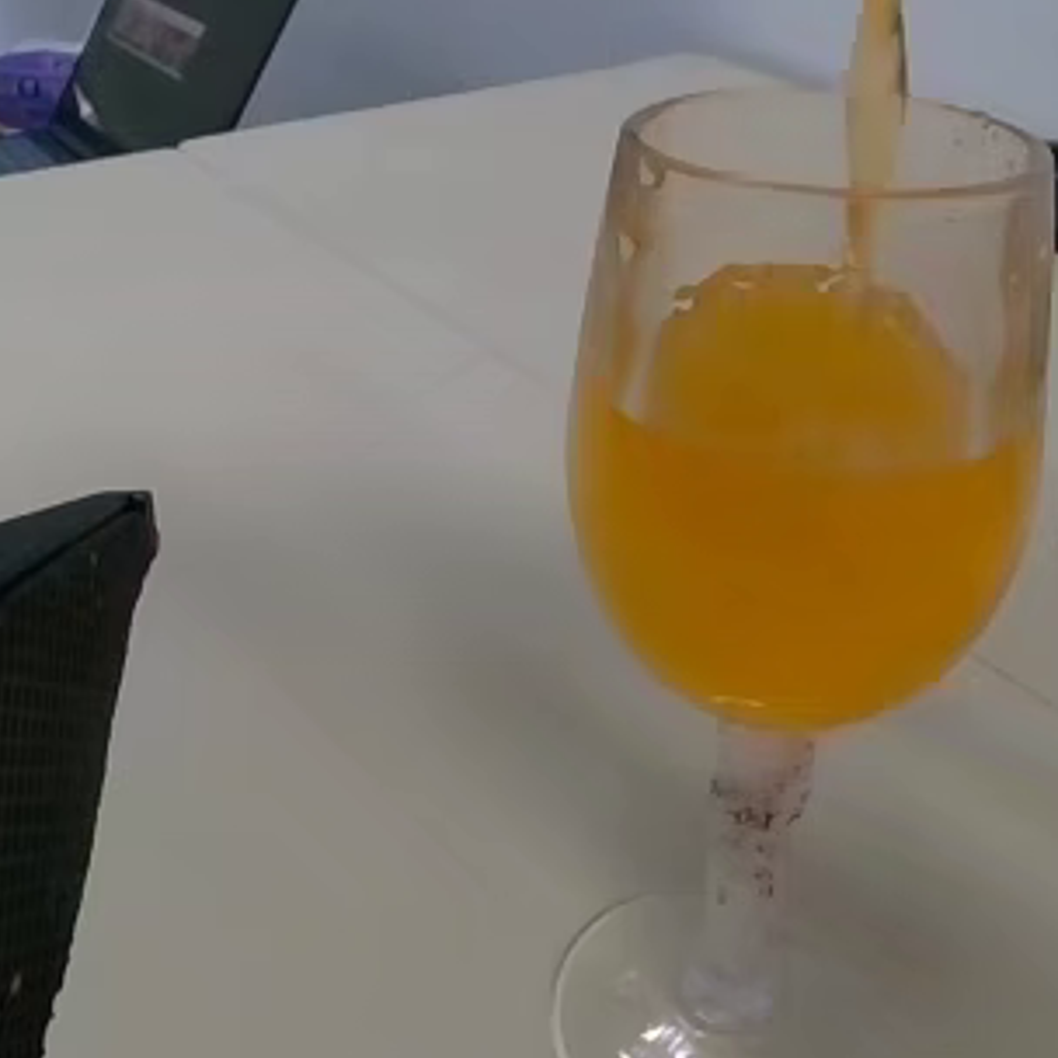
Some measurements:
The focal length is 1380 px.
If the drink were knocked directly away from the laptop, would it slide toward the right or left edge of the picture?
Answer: right
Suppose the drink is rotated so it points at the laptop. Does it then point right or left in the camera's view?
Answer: left
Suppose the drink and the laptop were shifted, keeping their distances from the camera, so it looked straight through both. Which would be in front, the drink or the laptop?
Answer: the drink
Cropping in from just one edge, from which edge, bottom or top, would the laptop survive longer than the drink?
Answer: bottom
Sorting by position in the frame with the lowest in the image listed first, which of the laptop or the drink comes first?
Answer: the drink
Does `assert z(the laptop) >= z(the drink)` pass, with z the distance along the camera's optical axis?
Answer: yes
